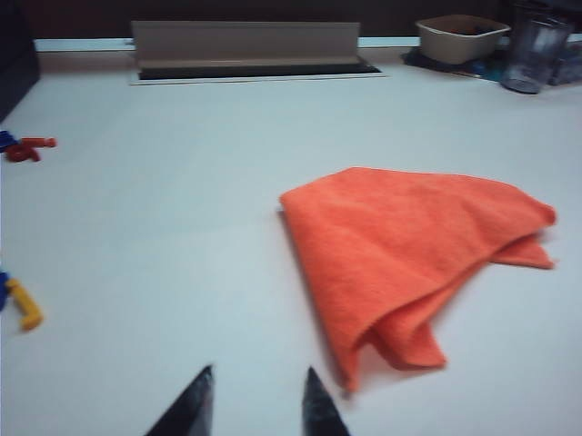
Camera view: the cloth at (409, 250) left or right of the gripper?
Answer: From what I can see, right.
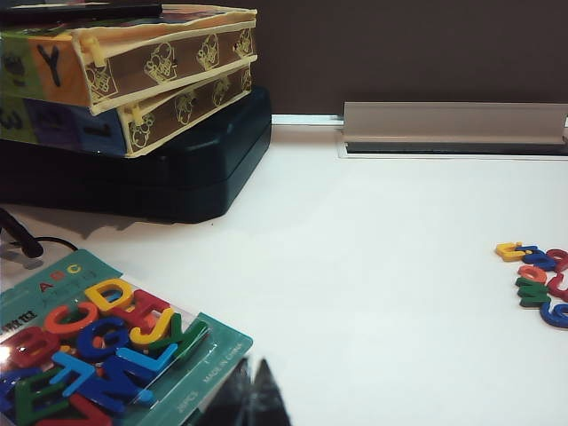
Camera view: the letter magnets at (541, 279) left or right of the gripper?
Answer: From what I can see, right.
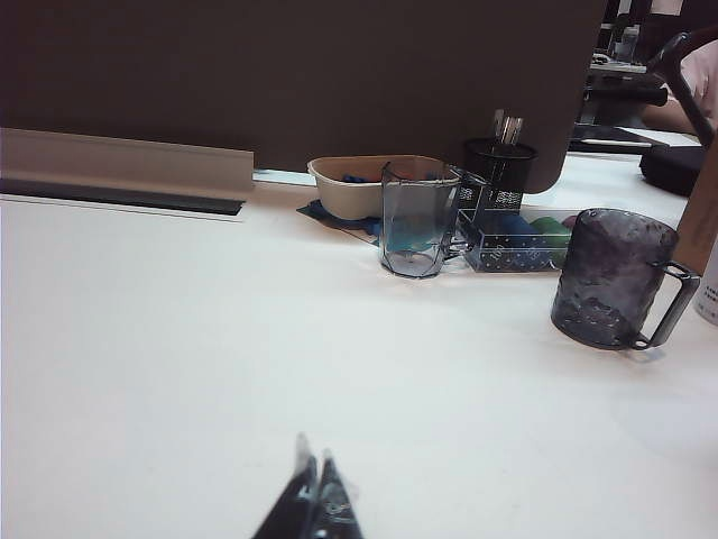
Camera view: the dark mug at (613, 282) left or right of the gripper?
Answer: From what I can see, right.
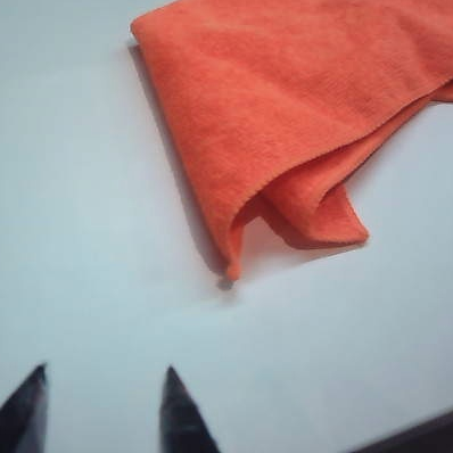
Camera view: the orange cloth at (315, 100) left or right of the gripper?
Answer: From what I can see, right.
